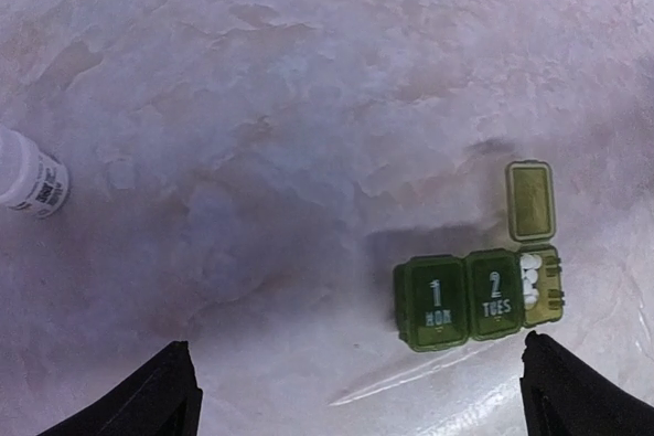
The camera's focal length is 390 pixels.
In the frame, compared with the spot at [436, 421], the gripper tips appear higher.
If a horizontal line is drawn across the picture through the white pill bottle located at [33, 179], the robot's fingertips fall below it.
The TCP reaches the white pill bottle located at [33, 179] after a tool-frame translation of 13.8 centimetres to the left, 2.8 centimetres up and 5.1 centimetres forward.
